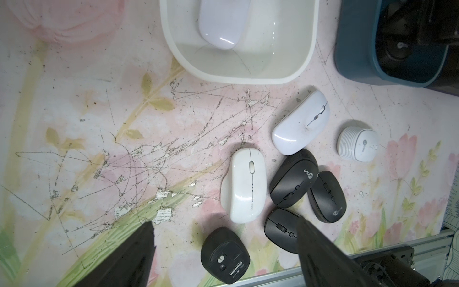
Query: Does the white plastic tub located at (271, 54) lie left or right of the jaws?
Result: right
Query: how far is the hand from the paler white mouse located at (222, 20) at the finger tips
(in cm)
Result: 20.5
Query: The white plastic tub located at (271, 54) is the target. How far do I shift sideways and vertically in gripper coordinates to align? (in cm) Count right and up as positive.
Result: 6.6, 8.6
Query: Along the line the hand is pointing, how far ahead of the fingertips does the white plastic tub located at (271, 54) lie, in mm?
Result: 198
